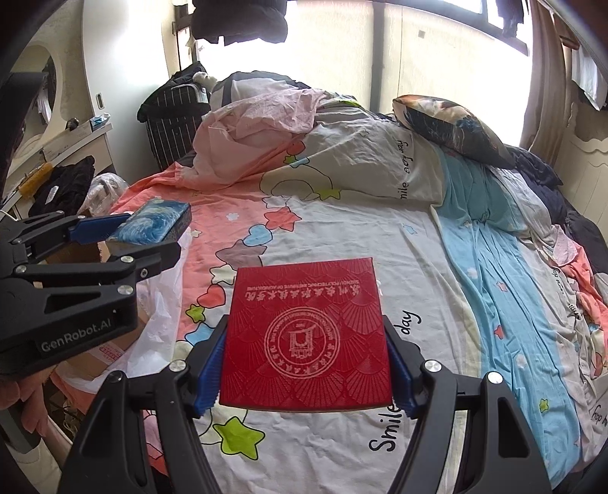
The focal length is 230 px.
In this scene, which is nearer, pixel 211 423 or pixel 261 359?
pixel 261 359

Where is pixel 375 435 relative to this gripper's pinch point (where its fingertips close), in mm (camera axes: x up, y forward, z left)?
(-176, 85, -84)

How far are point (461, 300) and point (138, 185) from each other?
87.5cm

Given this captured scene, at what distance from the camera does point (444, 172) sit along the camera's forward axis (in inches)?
19.59

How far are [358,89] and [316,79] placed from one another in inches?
9.63

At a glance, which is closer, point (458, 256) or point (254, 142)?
point (458, 256)

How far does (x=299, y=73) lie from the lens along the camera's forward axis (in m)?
1.04

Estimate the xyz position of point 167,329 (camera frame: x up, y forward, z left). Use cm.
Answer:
(-10.4, 29.6, 20.6)

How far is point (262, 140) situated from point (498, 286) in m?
0.65

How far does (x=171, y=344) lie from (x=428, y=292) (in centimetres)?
41.7

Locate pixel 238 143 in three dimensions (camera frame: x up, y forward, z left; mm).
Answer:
(301, 535, 170)

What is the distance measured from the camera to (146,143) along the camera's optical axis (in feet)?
3.05

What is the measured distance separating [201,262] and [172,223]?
0.928 feet

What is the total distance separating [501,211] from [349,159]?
45.6 centimetres

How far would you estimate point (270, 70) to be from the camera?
104.0cm

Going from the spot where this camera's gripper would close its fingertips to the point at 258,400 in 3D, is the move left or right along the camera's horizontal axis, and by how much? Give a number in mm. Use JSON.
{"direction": "left", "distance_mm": 19}

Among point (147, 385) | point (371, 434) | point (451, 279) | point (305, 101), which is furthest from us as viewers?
point (305, 101)

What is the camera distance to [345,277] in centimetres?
10.7

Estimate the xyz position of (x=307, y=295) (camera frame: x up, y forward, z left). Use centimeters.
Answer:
(-1.6, 10.4, -0.1)

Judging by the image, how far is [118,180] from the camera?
533 millimetres

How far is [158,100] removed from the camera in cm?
67.9

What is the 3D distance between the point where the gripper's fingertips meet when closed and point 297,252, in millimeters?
297

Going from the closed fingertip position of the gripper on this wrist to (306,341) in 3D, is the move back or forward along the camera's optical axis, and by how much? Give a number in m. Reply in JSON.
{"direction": "back", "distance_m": 0.038}

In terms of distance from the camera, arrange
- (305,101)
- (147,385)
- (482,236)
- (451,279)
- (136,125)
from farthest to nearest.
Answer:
1. (136,125)
2. (305,101)
3. (482,236)
4. (451,279)
5. (147,385)

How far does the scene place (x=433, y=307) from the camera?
0.34 m

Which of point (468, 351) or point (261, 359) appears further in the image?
point (468, 351)

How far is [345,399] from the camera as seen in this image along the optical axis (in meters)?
0.07
